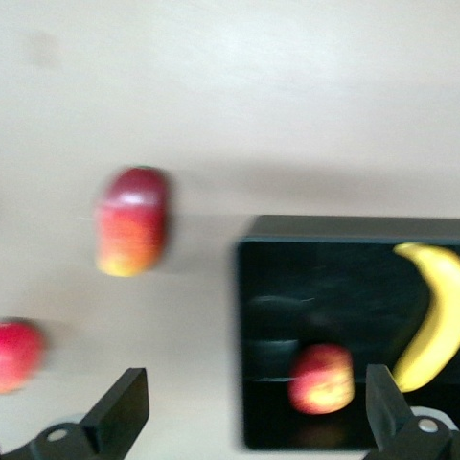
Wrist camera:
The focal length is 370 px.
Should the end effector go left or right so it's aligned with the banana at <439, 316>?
Right
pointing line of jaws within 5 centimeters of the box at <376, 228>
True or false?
False
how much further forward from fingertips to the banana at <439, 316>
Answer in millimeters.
231 millimeters
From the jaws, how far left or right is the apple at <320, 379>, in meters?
0.051 meters right
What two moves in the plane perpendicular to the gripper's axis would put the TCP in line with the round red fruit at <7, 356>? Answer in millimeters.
292 millimeters left, 93 millimeters down
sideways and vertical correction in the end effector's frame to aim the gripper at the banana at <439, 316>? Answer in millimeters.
179 millimeters right, 47 millimeters down
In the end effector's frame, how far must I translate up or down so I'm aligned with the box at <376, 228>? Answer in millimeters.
50 millimeters up
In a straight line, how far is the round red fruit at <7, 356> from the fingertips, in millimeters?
384 millimeters
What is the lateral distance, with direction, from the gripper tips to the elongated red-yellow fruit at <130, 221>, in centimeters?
13.6 centimeters left
